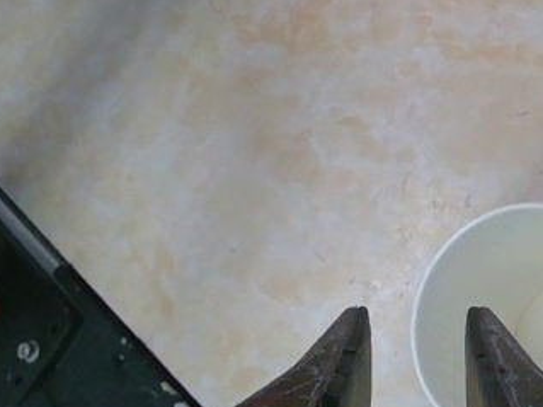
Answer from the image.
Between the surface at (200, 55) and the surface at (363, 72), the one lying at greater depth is the surface at (200, 55).
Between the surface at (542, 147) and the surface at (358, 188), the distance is 10 cm.
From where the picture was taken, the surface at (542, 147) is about 35 cm away.
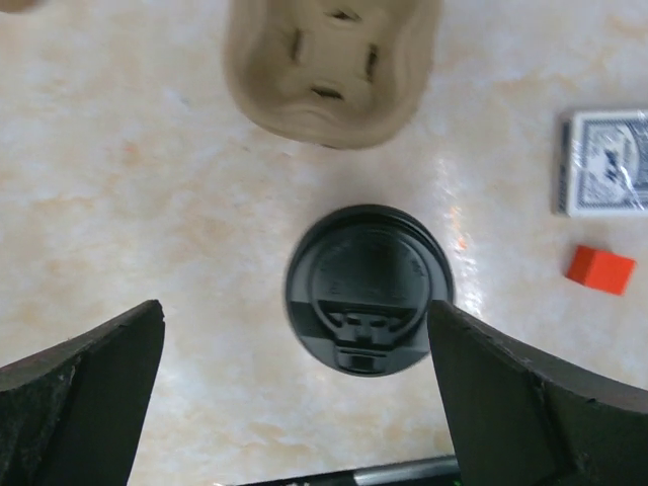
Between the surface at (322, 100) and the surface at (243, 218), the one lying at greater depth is the surface at (243, 218).
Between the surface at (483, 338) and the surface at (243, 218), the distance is 24 cm.
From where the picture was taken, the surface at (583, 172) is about 28 cm away.
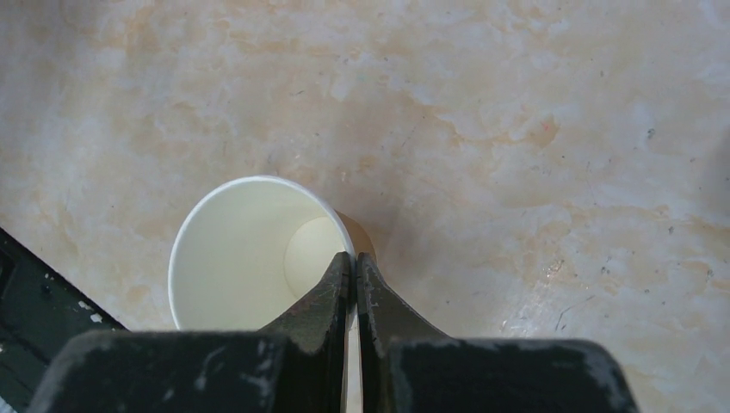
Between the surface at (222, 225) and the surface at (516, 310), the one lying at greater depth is the surface at (516, 310).
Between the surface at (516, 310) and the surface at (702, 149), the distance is 14 cm.
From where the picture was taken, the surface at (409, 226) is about 25 cm away.
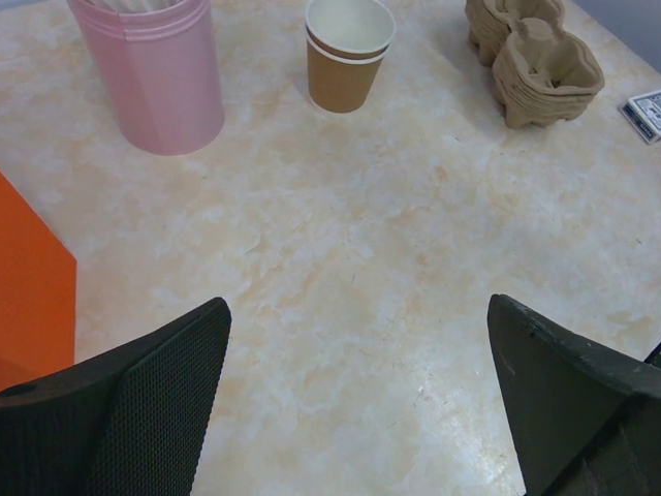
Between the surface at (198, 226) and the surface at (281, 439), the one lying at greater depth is the surface at (198, 226).
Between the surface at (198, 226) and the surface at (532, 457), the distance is 37 cm.
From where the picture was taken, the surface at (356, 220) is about 45 cm away.
